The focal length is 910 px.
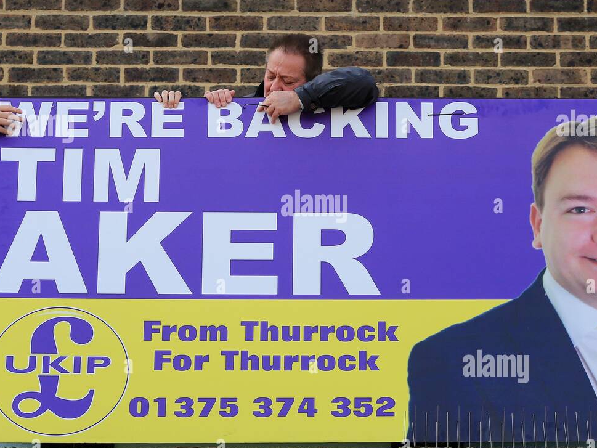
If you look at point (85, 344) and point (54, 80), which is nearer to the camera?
point (85, 344)

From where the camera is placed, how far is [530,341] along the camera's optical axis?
3699 millimetres

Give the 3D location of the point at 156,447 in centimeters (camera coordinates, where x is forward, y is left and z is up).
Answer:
(367, 57, -89)

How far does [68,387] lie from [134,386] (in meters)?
0.26

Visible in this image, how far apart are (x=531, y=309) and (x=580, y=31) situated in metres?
2.92

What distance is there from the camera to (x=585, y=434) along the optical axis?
361 centimetres

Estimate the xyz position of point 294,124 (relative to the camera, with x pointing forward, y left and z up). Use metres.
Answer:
(3.82, 0.02, 0.41)

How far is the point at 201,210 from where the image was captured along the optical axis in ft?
12.3

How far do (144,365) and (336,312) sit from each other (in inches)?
31.5

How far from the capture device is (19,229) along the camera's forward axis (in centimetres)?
376

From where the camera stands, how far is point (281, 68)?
14.5 feet

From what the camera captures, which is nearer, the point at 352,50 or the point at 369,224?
the point at 369,224

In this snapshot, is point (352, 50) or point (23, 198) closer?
point (23, 198)

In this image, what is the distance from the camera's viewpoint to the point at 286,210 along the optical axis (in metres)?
3.74

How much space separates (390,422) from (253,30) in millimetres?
3190

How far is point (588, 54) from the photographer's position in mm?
5951

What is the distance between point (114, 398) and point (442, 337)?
1341 mm

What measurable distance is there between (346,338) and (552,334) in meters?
0.84

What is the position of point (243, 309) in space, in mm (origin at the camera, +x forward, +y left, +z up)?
(3709, 222, -347)

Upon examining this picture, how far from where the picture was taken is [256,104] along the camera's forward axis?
152 inches

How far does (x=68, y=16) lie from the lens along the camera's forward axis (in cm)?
604
